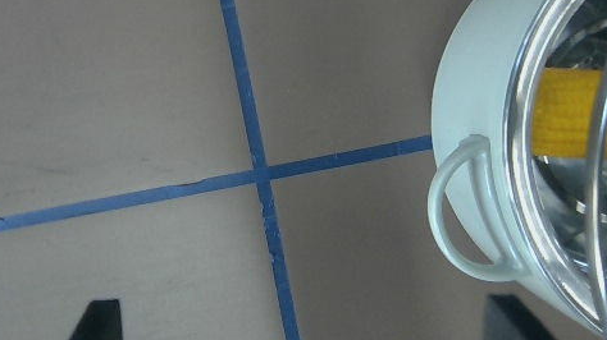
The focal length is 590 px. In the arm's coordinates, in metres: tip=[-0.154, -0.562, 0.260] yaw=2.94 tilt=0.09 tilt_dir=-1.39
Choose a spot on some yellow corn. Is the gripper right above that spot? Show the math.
Yellow corn: pixel (565, 96)
Spot straight below the gripper: (281, 170)
Offset right in the picture ≈ 0.152 m
Offset up in the picture ≈ 0.054 m
Picture right, in the arm's axes = (cos(yaw), sin(yaw)) = (cos(2.94), sin(2.94)) = (-0.980, 0.200)
Picture up, in the arm's axes = (-sin(yaw), cos(yaw)) = (-0.200, -0.980)
Move = offset right × picture right + offset up × picture up = 0.152 × (-0.980, 0.200) + 0.054 × (-0.200, -0.980) = (-0.160, -0.023) m
Target = tip + move = (-0.154, -0.562) + (-0.160, -0.023) = (-0.314, -0.585) m
Length of the move = √((-0.160)² + (-0.023)²) = 0.162 m
Lined up (within 0.02 m)? 0.162 ≥ 0.02, so no
